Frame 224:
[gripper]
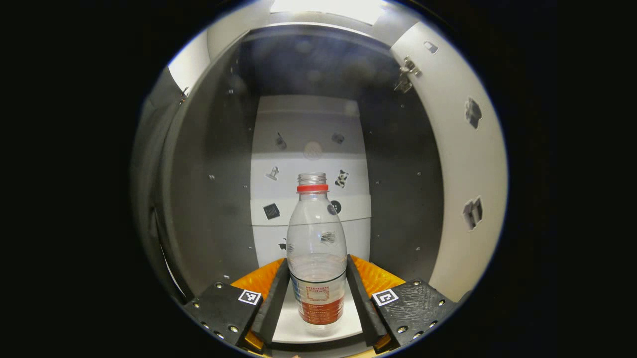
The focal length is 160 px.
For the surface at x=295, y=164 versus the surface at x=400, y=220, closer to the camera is the surface at x=400, y=220.
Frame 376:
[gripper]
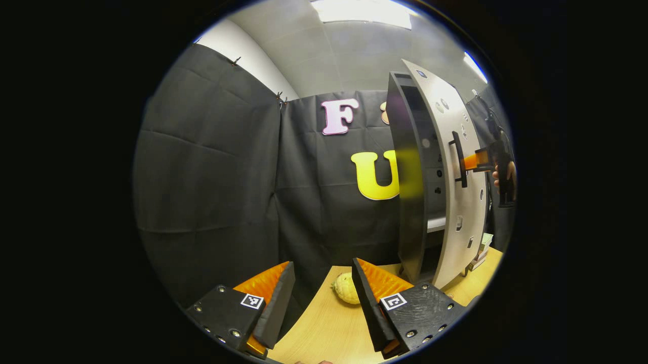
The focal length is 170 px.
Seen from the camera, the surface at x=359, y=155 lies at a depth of 93.2 cm.
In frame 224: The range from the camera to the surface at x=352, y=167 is 43.0 cm.
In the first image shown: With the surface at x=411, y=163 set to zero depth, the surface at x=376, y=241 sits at 11.8 cm.
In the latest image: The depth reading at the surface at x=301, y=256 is 95.6 cm.
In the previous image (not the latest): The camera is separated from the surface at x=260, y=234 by 37.1 cm.
